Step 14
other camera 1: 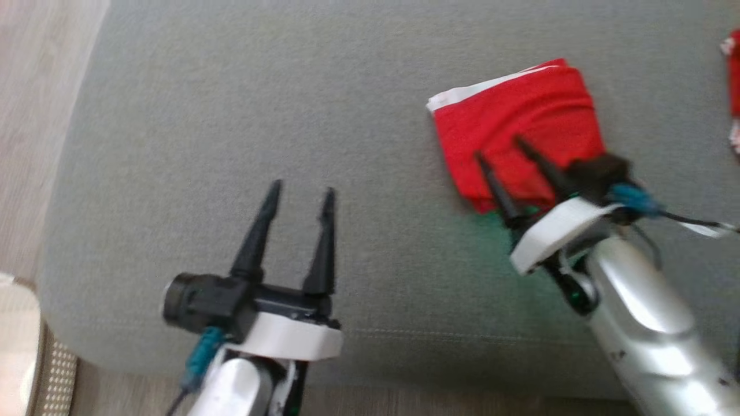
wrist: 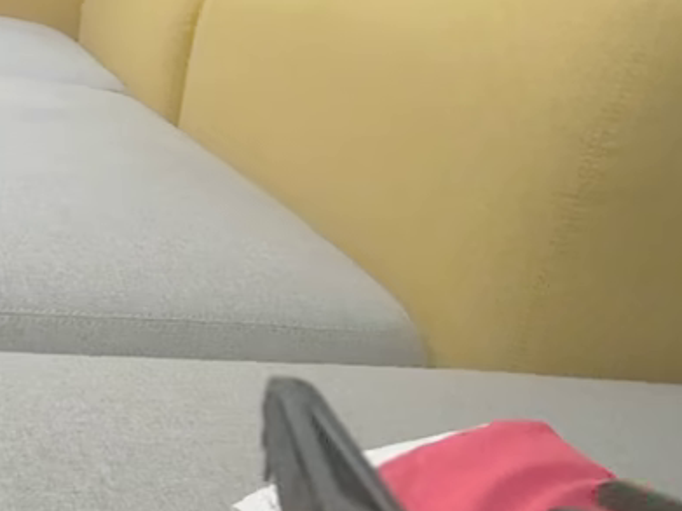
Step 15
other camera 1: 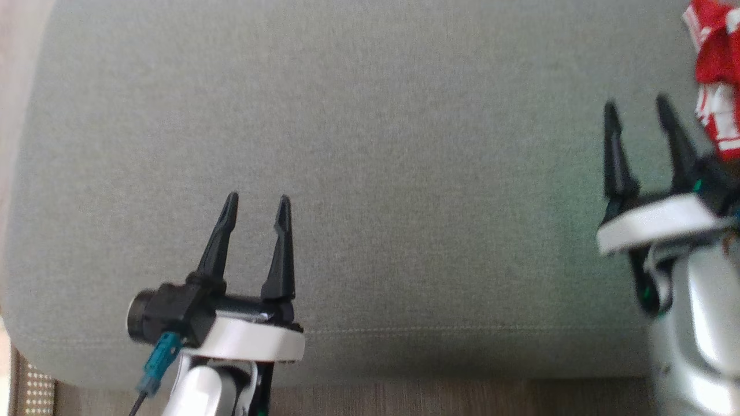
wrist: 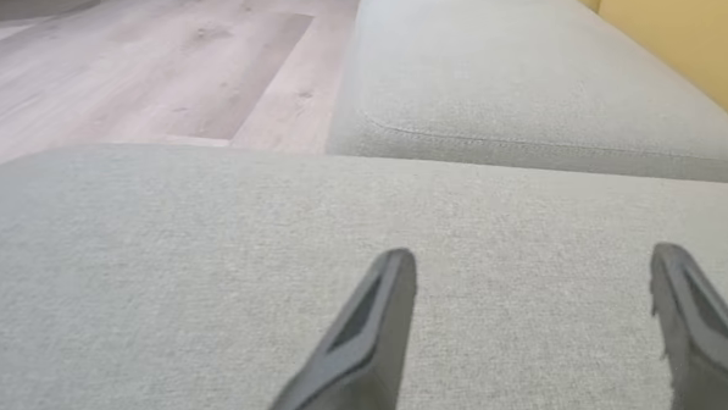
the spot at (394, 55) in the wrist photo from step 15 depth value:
84.1 centimetres
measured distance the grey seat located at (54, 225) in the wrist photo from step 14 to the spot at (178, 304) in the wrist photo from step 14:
14.8 centimetres
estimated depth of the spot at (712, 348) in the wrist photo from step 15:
7.1 centimetres
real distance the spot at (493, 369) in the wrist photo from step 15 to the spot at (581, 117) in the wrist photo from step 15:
49.0 centimetres
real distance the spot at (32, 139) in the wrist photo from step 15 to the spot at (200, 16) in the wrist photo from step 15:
112.0 centimetres
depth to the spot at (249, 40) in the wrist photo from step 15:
213.9 centimetres
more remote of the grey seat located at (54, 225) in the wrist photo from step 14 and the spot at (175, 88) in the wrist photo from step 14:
The spot at (175, 88) in the wrist photo from step 14
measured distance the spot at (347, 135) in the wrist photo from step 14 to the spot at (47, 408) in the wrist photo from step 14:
74.3 centimetres
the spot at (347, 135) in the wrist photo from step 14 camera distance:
112.0 centimetres
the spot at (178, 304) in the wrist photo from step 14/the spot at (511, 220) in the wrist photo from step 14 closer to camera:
The spot at (178, 304) in the wrist photo from step 14
